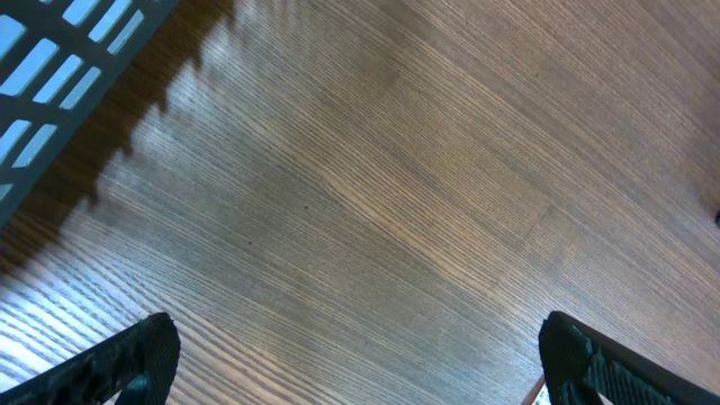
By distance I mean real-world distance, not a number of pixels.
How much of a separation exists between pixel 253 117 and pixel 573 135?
25.5cm

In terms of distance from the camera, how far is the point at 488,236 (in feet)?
0.953

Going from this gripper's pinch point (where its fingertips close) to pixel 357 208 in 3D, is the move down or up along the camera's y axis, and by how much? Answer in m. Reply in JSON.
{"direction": "up", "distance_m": 0.030}

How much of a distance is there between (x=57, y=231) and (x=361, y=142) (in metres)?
0.207

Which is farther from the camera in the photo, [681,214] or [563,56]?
[681,214]

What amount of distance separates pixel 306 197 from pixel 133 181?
0.114 metres

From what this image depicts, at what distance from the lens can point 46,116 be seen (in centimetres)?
17.8

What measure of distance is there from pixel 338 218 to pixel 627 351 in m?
0.209

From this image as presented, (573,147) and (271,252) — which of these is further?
(573,147)

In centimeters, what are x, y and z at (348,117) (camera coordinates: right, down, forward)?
(-1.0, -6.2, 26.4)

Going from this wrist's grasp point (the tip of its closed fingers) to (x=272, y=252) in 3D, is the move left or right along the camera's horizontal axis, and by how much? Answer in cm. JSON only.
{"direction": "left", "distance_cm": 6.2}

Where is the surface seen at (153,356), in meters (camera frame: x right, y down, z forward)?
(-0.049, 0.036, 0.085)

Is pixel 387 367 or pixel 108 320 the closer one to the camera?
pixel 108 320

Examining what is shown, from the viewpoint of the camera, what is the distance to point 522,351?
30.2 cm

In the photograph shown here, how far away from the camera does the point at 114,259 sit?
0.239m

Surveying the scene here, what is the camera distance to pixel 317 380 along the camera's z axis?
27.0 centimetres

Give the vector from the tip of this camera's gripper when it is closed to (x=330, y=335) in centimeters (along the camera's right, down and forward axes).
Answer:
(-2.2, 6.4, 17.4)

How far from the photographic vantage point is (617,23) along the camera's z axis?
30.4 centimetres

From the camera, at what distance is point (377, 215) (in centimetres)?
27.2

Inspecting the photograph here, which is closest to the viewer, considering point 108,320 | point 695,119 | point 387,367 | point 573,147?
point 108,320

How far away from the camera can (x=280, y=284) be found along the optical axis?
0.261 m

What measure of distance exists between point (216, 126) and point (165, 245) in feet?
0.286

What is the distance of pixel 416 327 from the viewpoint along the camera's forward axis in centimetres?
28.2

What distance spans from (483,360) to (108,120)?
0.325 m

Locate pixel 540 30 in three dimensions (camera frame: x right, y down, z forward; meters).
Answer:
(0.144, -0.139, 0.291)

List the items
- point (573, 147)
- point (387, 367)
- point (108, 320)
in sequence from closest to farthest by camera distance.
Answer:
point (108, 320) < point (387, 367) < point (573, 147)

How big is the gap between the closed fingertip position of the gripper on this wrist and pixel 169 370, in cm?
4.9
